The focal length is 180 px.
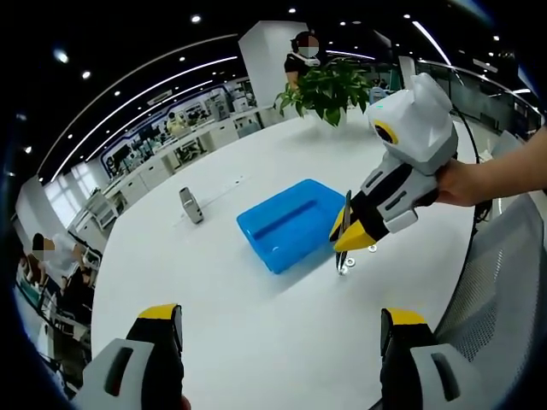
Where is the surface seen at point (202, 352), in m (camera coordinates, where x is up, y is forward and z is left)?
(-0.194, 0.191, 0.117)

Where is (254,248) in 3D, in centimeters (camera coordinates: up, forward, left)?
(-4.1, 25.0, 4.0)

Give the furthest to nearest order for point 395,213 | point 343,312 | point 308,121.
point 308,121 > point 343,312 > point 395,213

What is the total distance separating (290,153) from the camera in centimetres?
61.0

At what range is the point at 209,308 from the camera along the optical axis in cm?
24.6

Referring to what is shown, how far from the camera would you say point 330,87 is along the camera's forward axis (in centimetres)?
46.1

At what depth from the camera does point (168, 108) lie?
3463 mm

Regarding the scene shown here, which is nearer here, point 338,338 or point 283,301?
point 338,338

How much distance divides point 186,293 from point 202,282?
0.132 feet

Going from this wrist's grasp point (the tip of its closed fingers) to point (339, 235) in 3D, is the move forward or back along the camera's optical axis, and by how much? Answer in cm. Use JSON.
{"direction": "forward", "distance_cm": 8.0}

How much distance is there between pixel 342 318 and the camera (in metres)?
0.195

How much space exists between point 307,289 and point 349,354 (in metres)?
0.109

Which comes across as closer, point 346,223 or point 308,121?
point 346,223

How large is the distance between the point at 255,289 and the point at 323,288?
0.101 m

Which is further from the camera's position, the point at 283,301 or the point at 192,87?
the point at 192,87

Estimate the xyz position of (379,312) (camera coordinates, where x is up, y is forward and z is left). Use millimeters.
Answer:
(-118, 184, -123)

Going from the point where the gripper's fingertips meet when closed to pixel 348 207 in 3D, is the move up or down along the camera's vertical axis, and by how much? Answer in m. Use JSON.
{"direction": "up", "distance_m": 0.073}

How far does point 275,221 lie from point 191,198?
0.737 ft

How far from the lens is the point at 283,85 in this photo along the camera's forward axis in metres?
2.236

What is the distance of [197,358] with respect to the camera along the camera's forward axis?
18.3cm

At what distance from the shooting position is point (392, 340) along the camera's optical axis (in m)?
0.060

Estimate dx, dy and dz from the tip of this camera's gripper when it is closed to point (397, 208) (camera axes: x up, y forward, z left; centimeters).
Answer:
(6.8, 2.2, -10.0)

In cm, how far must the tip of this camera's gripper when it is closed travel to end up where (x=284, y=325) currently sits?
12.1

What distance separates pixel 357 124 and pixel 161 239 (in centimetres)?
94.2

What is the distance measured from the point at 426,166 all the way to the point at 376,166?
0.365 meters

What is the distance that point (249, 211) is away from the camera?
0.315 metres

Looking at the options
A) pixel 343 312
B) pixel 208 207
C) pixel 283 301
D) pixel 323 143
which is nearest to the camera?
pixel 343 312
